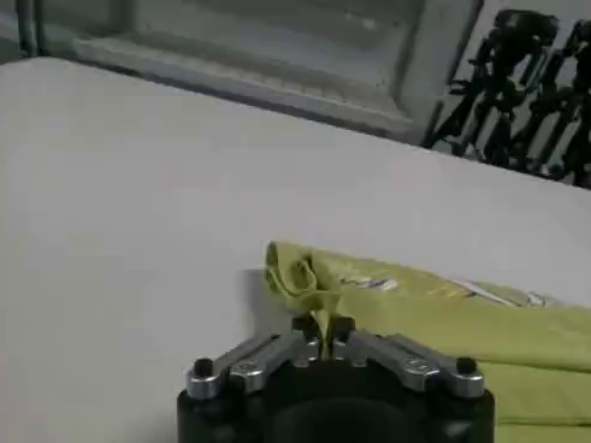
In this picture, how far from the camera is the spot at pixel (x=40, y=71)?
Roughly 0.539 meters from the viewpoint.
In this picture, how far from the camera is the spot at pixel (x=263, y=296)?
Roughly 0.251 meters from the viewpoint.
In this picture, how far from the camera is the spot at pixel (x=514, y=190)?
Roughly 0.567 meters from the viewpoint.
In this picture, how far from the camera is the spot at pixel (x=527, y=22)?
Roughly 1.041 meters from the viewpoint.
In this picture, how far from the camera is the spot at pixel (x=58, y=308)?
Roughly 0.209 meters from the viewpoint.
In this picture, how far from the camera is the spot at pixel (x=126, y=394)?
Roughly 0.177 meters from the viewpoint.
